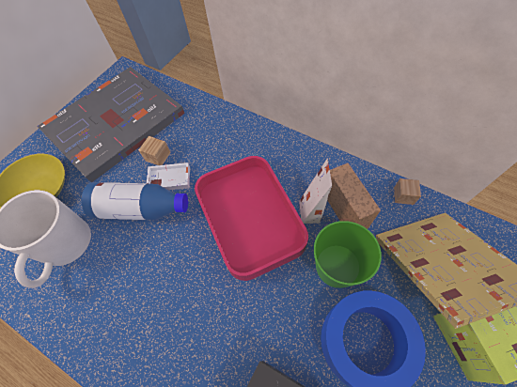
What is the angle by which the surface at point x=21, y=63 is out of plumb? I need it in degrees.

about 0°

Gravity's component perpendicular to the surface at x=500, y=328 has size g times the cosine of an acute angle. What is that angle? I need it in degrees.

about 0°

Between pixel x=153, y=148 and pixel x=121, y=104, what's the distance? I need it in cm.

about 15 cm

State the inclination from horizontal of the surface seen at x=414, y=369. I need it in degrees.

about 0°

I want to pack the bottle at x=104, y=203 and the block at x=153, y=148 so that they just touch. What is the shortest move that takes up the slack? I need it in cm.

about 6 cm

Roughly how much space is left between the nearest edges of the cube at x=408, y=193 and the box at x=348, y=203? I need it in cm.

about 6 cm

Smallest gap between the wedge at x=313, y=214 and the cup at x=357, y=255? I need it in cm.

about 3 cm

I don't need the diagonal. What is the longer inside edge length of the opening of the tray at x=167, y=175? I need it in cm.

about 6 cm

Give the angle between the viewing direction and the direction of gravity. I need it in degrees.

about 29°

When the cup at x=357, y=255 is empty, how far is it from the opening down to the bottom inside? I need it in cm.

about 7 cm

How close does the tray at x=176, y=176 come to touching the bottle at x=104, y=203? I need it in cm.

about 1 cm

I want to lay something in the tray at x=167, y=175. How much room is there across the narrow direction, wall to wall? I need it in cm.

about 4 cm

